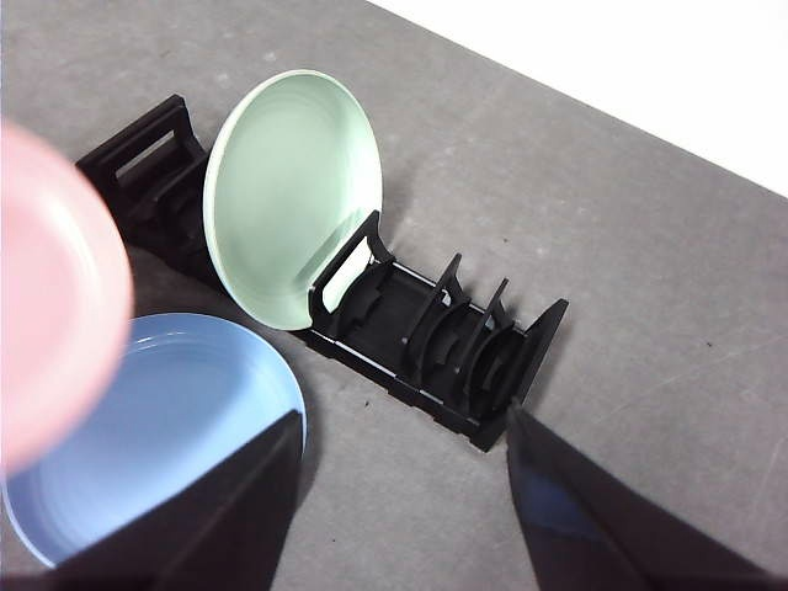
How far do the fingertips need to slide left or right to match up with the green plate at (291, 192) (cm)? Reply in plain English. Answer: Roughly 9.2 centimeters left.
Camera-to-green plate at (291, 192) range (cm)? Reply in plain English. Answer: Depth: 45.2 centimeters.
